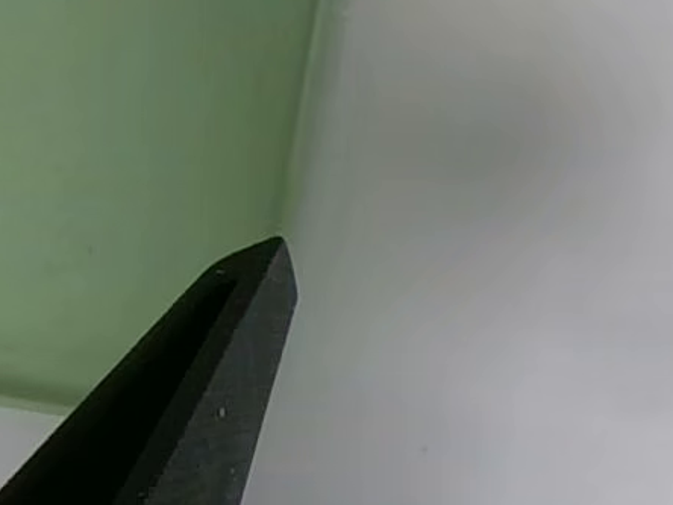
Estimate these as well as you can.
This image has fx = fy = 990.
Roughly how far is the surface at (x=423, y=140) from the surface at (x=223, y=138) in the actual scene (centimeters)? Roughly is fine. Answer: 6 cm
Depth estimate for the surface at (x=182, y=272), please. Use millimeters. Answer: 324 mm
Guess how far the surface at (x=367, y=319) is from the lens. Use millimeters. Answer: 317 mm
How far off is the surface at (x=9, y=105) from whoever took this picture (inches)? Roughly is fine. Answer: 13 in
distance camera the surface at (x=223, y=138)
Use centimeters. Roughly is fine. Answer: 33 cm
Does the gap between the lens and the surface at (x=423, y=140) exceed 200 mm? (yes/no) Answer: yes
